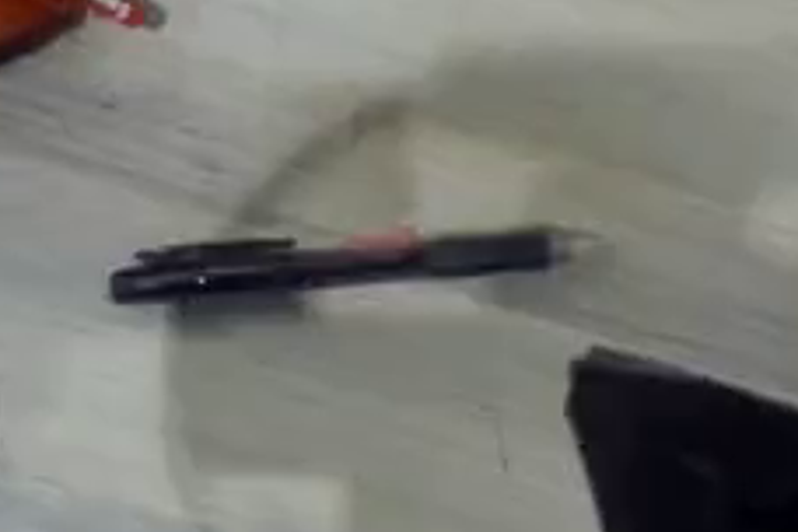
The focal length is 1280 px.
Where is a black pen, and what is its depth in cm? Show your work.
Pixel: (236, 267)
Endpoints: (112, 278), (586, 241)
Size in the image = √((586 − 112)² + (278 − 241)²) = 475 px
Actual size ≈ 13.8 cm
Distance from the camera = focal length × actual size / size in the image = 1280 × 13.8 / 475 = 37.2 cm
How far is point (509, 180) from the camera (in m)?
0.368
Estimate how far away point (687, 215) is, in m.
0.364
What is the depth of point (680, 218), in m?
0.364
